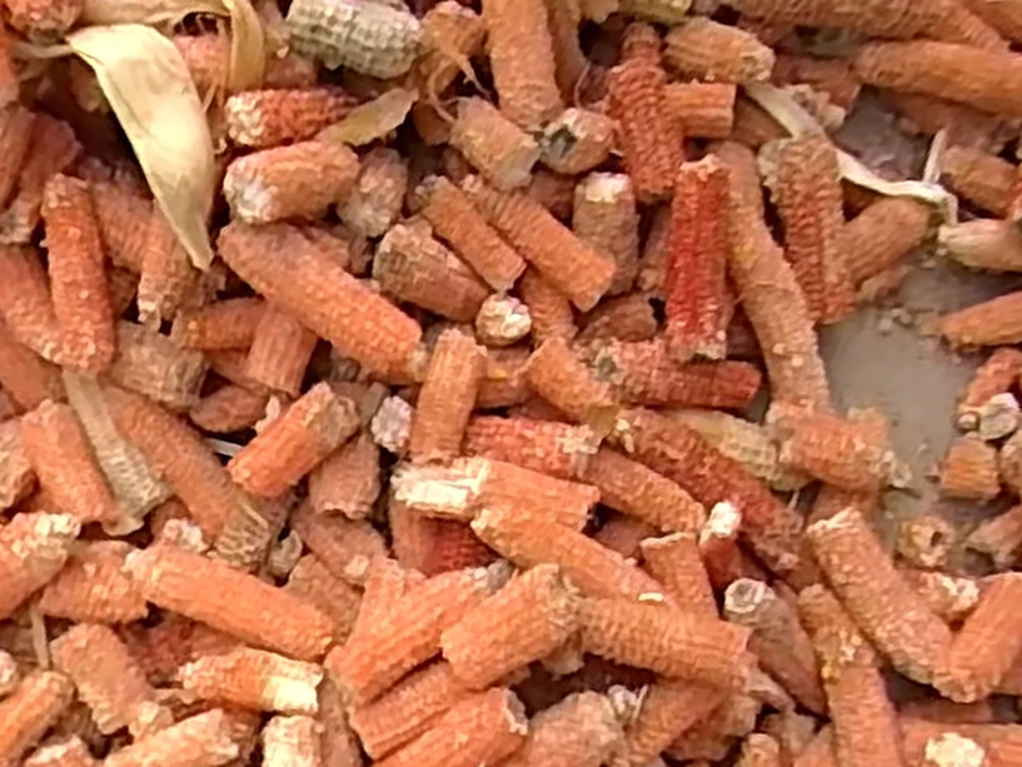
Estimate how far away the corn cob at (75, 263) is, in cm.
52.0
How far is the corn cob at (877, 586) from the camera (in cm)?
53.1
